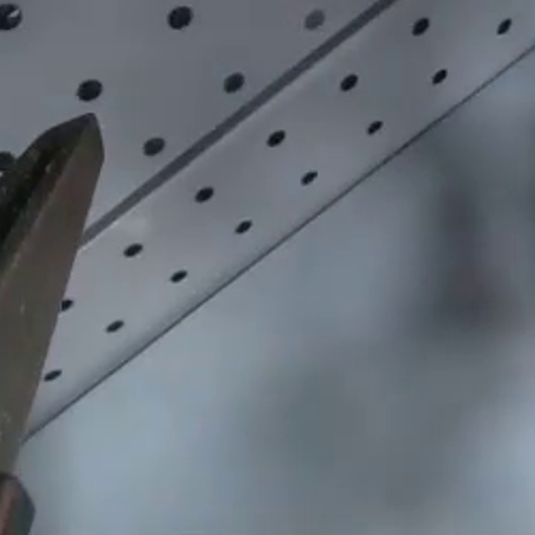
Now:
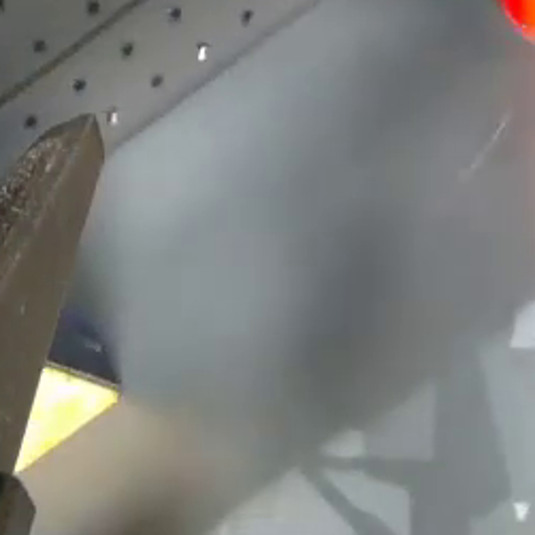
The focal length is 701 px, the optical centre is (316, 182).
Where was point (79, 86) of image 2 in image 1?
hidden
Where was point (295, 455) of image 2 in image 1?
out of view
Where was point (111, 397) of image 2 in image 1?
out of view
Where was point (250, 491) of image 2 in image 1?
out of view
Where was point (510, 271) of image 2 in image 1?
out of view
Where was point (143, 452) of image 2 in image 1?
out of view
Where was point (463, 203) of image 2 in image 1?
out of view
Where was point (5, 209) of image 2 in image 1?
on the gripper
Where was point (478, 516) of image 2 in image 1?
out of view
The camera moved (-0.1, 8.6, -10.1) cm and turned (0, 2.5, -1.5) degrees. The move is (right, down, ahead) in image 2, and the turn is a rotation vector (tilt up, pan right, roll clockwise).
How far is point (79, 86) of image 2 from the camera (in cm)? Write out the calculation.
Same point in image 1: hidden, so can't triangulate
Depth by eye: about 28.7 cm
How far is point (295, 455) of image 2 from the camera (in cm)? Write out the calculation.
Same point in image 1: out of view, so can't triangulate
Depth by eye: about 23.1 cm
